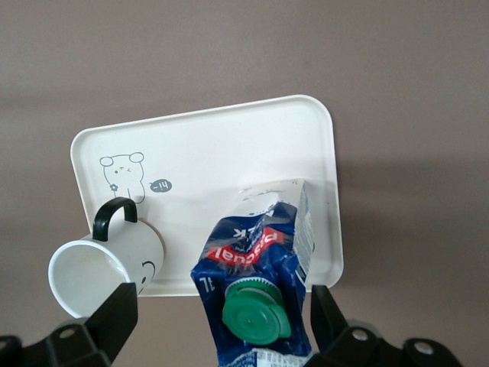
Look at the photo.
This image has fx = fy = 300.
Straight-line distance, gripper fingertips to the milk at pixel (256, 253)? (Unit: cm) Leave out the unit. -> 2.7
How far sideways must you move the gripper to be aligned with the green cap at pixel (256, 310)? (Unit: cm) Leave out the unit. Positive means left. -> -1.5
